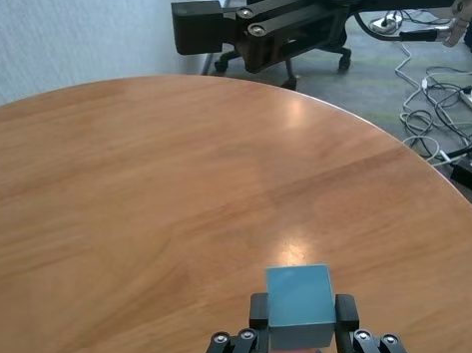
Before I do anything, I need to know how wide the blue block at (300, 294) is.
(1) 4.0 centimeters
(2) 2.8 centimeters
2
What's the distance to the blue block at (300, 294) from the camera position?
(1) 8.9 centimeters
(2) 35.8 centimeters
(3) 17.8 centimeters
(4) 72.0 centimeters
3
